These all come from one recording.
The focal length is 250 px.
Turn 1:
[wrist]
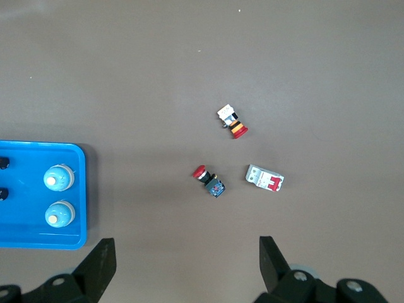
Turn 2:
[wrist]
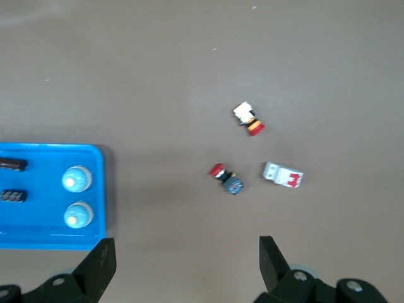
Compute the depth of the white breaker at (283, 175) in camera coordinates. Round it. 53 cm
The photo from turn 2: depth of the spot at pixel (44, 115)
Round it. 59 cm
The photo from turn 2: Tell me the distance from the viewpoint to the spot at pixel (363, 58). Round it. 56 cm
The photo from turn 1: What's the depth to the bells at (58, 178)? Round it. 57 cm
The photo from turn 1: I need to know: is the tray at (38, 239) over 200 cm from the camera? no
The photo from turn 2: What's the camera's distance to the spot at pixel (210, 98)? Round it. 58 cm
